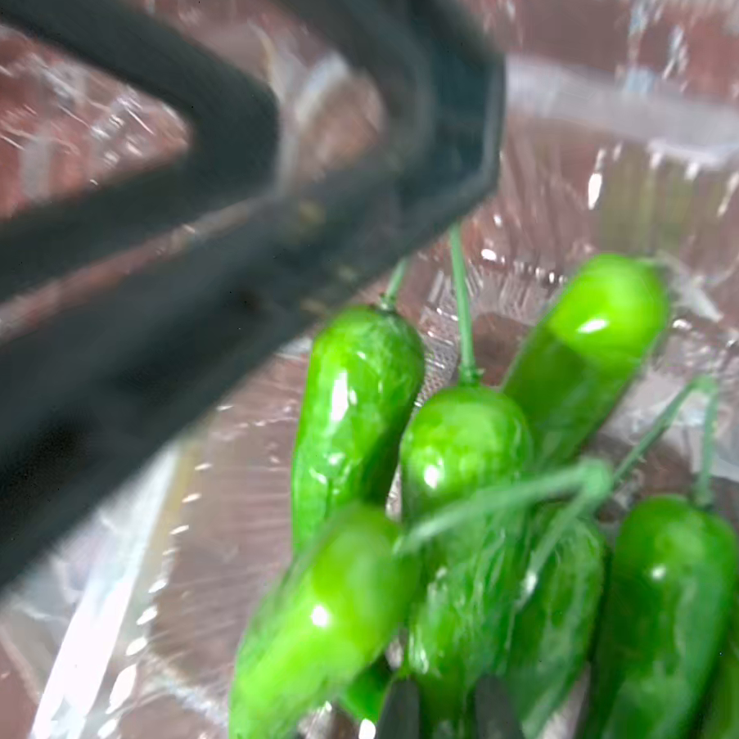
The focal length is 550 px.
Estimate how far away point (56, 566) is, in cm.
17.9
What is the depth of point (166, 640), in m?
0.163
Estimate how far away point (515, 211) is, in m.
0.142
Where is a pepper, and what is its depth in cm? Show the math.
Pixel: (584, 319)
Edges: (538, 325), (628, 385)
Apparent size = √((628 - 538)² + (385 - 325)²) = 108 px
Actual size ≈ 2.2 cm
Distance = focal length · actual size / apparent size = 550 · 2.2 / 108 = 11.2 cm
